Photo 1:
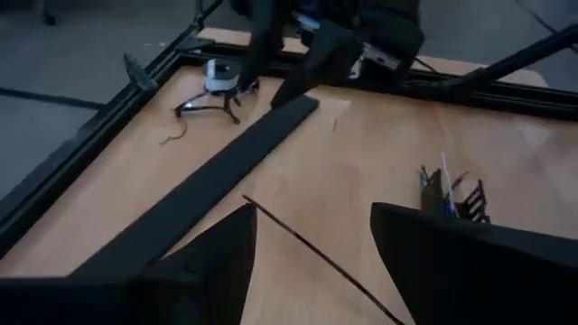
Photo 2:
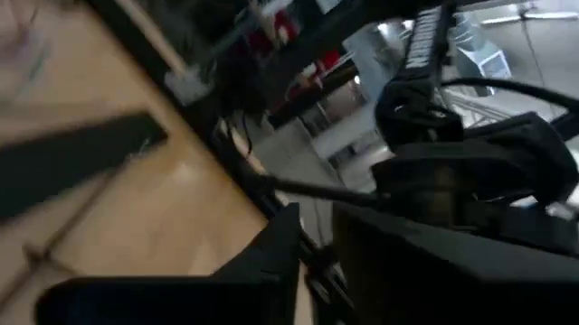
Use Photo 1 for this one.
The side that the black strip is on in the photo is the left.
